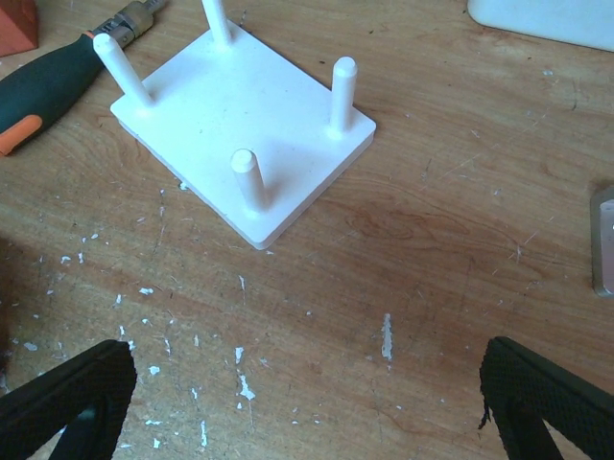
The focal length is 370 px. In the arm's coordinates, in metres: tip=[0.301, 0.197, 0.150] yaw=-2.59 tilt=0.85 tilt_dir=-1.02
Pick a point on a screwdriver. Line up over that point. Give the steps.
Screwdriver: pixel (34, 90)
Where the gripper would land: (311, 369)
Error right in the image ~ -0.195 m
Error up in the image ~ 0.183 m
Image right, in the arm's axes = (cos(yaw), sin(yaw)) = (cos(-2.59), sin(-2.59)) = (-0.852, -0.524)
Image up, in the arm's axes = (-sin(yaw), cos(yaw)) = (0.524, -0.852)
Move = error right * image right + error up * image up = -0.195 * (-0.852, -0.524) + 0.183 * (0.524, -0.852) = (0.262, -0.054) m
Target = tip + move = (0.301, 0.197) + (0.262, -0.054) = (0.563, 0.143) m
Length of the move = sqrt(0.262**2 + (-0.054)**2) = 0.268 m
Lined up already (within 0.02 m)? 0.268 >= 0.02, so no
